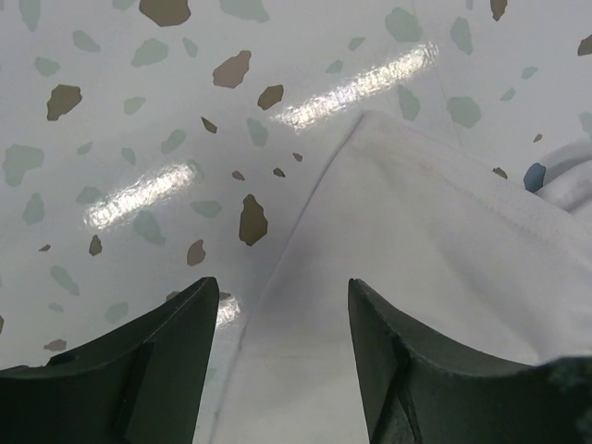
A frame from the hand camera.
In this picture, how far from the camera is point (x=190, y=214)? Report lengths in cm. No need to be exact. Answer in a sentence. From the lens, point (x=190, y=214) is about 18 centimeters away.
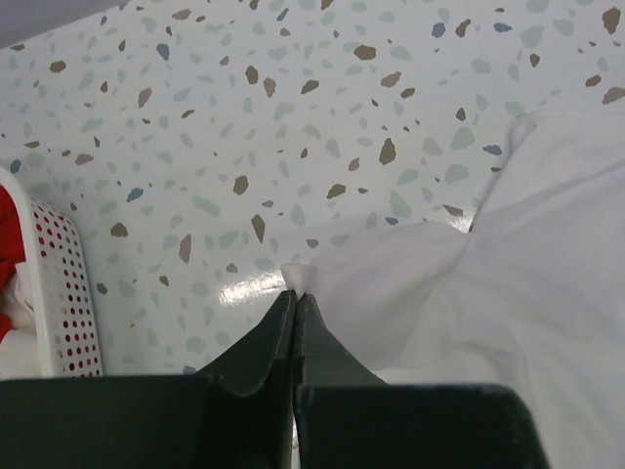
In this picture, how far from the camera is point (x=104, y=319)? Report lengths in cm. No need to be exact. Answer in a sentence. From the lens, point (x=104, y=319) is about 36 centimeters away.
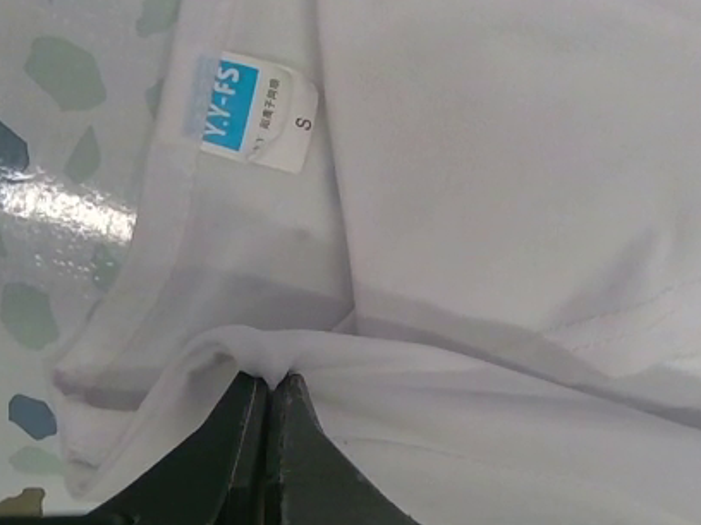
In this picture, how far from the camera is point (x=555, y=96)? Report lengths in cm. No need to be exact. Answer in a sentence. From the lens, point (x=555, y=96) is about 18 centimeters away.
